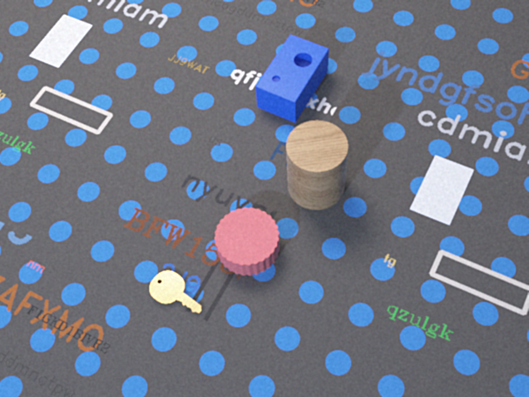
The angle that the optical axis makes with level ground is 60 degrees.
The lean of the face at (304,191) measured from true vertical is 0 degrees.
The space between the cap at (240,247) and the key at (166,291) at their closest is 3 cm.
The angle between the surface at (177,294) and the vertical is 87 degrees.
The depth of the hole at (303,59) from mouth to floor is 1 cm.
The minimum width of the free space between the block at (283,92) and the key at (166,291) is 17 cm.
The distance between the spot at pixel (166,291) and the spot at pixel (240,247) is 7 cm.
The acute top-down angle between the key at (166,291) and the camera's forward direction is 47 degrees.
